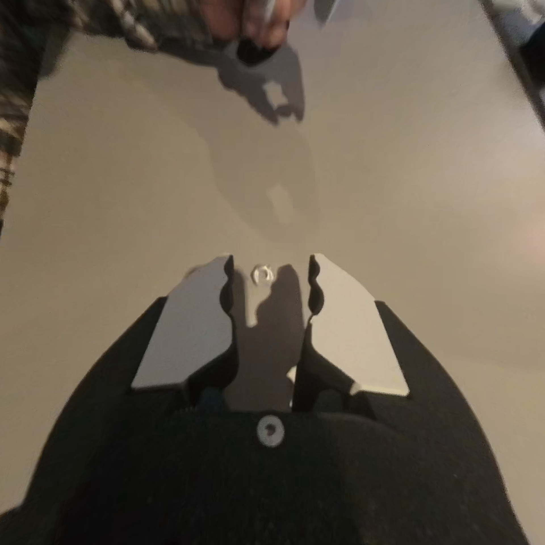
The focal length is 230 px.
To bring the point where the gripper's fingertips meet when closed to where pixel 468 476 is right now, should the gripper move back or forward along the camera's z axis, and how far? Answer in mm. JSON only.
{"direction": "back", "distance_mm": 97}

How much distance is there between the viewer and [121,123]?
0.726 ft

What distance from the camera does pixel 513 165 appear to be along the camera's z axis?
10.56 inches

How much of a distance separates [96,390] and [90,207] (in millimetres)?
194

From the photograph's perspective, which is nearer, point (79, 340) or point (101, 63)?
point (79, 340)

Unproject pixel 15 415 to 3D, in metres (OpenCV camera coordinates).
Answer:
(-0.167, 0.093, 0.149)

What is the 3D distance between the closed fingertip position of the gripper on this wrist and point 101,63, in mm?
290

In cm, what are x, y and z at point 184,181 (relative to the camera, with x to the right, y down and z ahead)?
(-8.1, -8.4, 21.2)

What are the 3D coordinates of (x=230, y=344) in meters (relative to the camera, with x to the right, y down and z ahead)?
(-0.013, 0.023, 0.072)

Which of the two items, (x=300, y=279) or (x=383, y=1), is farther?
(x=383, y=1)

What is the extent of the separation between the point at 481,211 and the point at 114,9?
0.417m

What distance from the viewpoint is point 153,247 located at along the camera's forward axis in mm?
192

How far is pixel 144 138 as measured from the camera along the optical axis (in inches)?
8.66

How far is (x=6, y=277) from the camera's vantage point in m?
0.171

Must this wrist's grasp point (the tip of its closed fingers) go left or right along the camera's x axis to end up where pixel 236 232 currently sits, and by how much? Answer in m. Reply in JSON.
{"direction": "left", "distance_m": 0.032}

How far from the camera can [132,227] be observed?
0.194 m

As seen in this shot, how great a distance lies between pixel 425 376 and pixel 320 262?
2.54 inches

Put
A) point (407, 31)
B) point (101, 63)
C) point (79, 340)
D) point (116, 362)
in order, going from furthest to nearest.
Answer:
point (407, 31) → point (101, 63) → point (79, 340) → point (116, 362)

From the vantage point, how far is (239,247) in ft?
0.658

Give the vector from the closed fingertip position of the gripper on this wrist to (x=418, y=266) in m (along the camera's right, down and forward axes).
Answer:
(0.138, 0.004, 0.072)

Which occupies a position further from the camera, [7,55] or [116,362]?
[7,55]

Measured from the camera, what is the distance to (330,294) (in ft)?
0.311

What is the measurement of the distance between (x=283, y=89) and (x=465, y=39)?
30.0 cm

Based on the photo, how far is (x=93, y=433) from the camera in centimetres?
5.1

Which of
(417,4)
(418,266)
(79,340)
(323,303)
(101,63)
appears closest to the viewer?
(323,303)

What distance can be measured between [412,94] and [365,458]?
15.01 inches

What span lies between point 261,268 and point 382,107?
0.813 feet
